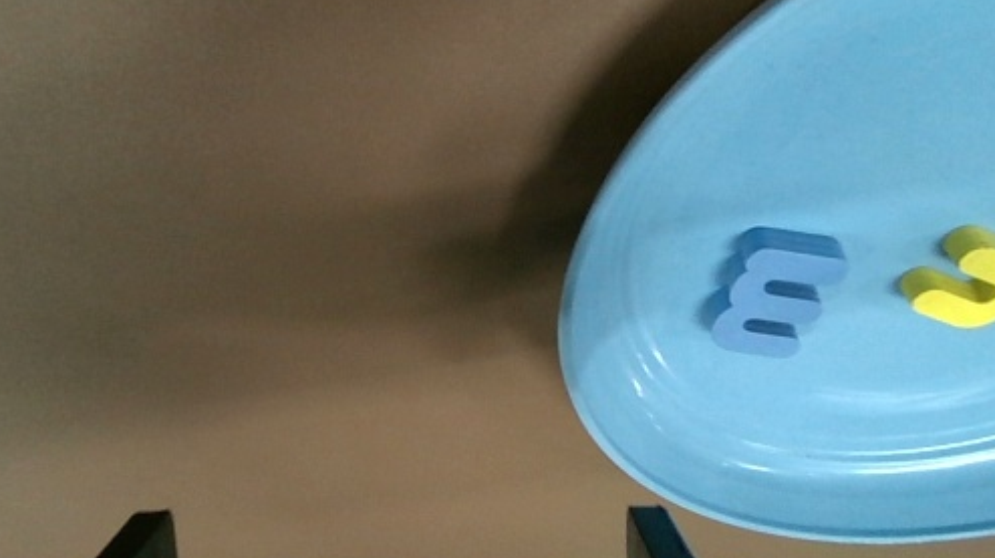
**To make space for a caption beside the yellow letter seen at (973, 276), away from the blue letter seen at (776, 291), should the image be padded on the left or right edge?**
right

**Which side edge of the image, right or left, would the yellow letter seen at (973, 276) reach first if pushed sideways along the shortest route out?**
right

